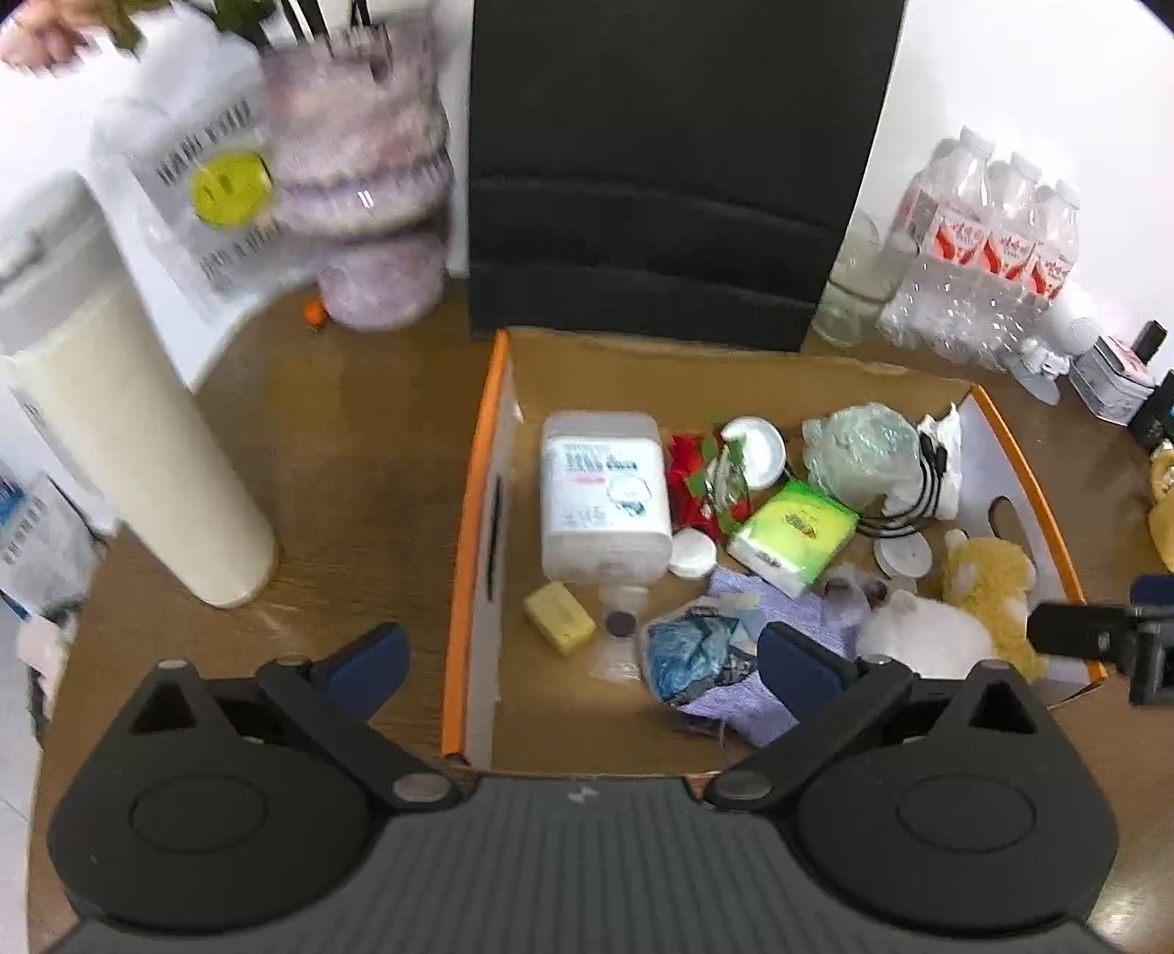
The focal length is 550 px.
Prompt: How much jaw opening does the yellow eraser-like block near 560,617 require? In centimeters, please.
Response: 2.4 centimeters

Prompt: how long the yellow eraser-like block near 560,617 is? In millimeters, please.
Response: 36 millimeters

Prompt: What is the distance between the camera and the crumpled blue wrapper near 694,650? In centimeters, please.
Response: 23.3 centimeters

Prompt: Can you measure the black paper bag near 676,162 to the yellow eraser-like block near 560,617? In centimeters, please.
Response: 27.8 centimeters

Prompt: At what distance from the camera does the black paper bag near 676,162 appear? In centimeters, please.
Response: 29.6 centimeters

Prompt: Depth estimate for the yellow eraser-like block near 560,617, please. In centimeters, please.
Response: 26.3 centimeters

